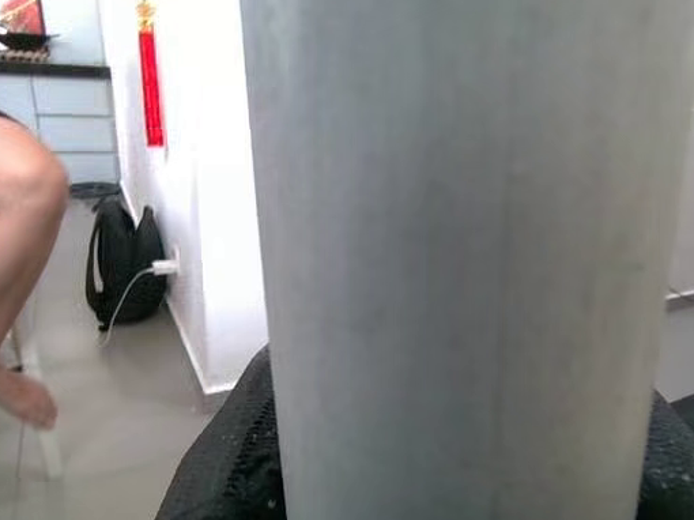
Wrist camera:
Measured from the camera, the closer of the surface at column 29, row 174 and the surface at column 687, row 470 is the surface at column 687, row 470.
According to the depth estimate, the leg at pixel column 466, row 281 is 2 inches from the camera.
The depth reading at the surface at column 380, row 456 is 2 inches.
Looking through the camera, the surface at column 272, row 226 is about 2 inches away.
